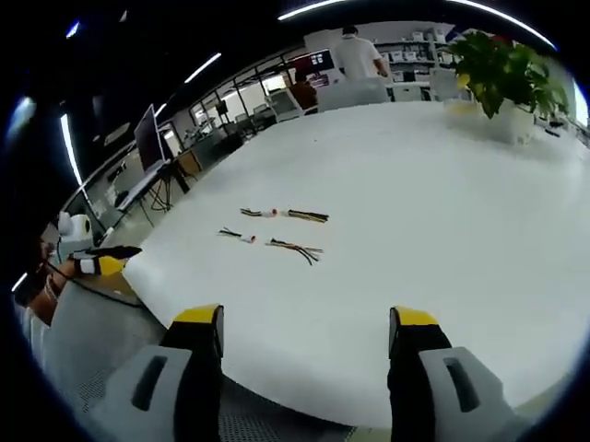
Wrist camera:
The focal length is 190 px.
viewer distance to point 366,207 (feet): 0.9
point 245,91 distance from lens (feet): 15.2
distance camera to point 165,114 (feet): 13.6
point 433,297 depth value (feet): 0.5
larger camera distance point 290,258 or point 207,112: point 207,112
